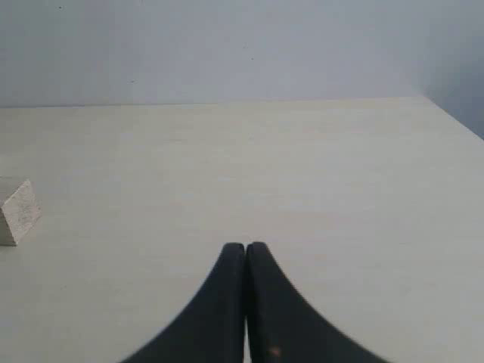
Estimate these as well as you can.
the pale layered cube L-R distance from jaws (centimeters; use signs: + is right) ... -22
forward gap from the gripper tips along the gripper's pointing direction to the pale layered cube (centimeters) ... 24
